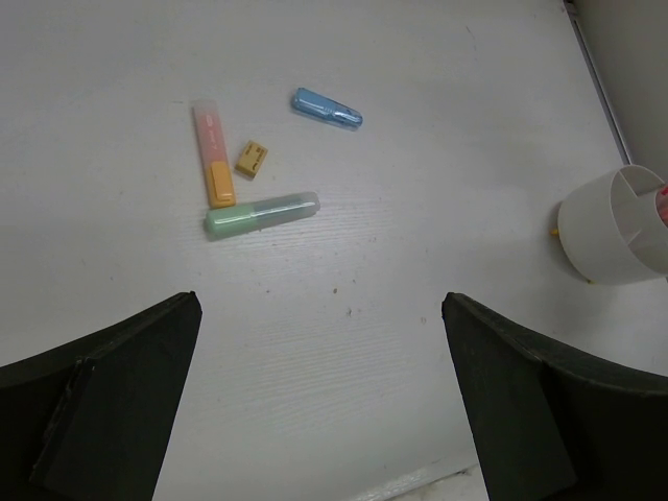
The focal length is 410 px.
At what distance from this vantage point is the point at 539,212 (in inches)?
22.44

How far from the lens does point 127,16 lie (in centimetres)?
42.0

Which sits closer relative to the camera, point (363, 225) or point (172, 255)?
point (172, 255)

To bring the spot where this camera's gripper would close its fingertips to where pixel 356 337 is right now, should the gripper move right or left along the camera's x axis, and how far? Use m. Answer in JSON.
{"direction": "right", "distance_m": 0.026}

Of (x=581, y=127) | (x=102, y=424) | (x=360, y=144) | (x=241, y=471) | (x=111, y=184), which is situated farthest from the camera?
(x=581, y=127)

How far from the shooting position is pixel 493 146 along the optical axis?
57.2 centimetres

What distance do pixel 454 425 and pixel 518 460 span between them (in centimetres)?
37.6

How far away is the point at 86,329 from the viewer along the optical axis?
33.1 cm

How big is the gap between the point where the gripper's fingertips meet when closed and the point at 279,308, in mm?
254

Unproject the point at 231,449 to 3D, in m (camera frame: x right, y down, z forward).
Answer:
(-0.091, 0.165, 0.347)

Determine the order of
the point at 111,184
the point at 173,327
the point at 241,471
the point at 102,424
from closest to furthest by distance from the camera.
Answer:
the point at 102,424 → the point at 173,327 → the point at 241,471 → the point at 111,184

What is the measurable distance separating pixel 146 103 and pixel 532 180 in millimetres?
506

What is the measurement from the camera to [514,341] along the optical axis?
94mm

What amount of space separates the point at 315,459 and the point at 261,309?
0.146m

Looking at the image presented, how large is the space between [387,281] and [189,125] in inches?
10.34

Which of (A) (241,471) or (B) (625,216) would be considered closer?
(A) (241,471)

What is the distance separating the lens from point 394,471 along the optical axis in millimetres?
395

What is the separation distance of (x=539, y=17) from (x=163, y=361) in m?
0.844

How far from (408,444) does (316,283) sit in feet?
0.609

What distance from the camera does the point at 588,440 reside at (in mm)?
65

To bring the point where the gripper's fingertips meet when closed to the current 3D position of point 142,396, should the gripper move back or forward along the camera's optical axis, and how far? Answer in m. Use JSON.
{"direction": "back", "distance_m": 0.042}

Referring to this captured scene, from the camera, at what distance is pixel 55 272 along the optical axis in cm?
33.4

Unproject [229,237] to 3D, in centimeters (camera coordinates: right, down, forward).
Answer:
(-10.5, -1.9, 39.6)

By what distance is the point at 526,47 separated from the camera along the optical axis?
26.27 inches

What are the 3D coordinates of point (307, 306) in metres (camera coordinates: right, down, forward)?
(-0.029, 0.049, 0.407)

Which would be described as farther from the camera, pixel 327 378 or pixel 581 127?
pixel 581 127

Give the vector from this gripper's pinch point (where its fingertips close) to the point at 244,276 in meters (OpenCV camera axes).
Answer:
(-0.083, 0.002, 0.243)
